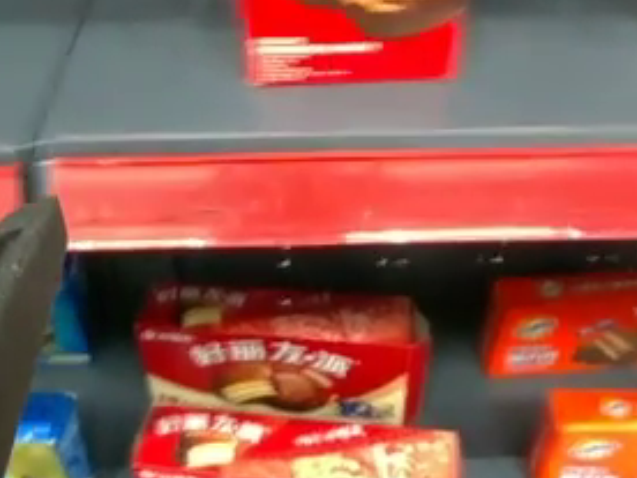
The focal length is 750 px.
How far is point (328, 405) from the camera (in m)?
0.661
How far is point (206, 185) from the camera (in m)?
0.323
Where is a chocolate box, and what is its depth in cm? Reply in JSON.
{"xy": [312, 354], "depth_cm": 62.6}
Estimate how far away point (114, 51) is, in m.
0.381
